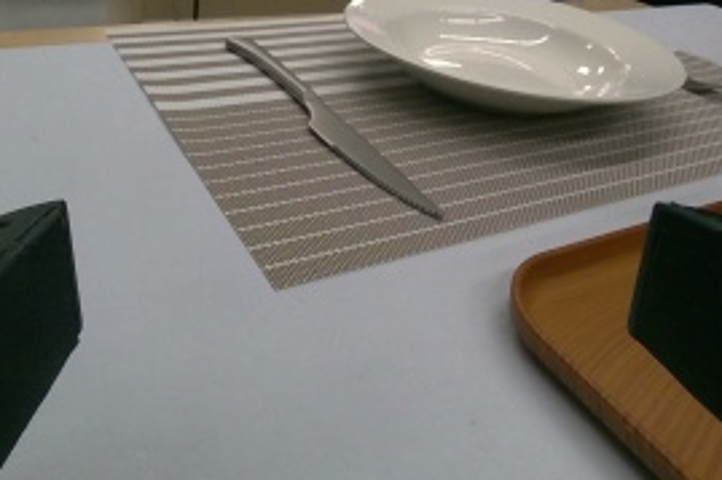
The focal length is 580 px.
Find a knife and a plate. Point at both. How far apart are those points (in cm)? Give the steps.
Knife: at (328, 127), depth ≈ 31.8 cm
Plate: at (516, 52), depth ≈ 43.1 cm
Difference across the image ≈ 16.4 cm
Depth difference = 43.1 − 31.8 = 11.3 cm
Distance = √(difference across the image² + depth difference²) = √(16.4² + 11.3²) = 19.9 cm
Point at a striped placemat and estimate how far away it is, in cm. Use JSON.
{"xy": [511, 170], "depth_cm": 30.3}
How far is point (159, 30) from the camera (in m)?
0.434
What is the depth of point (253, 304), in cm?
20.7
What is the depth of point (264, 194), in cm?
26.5
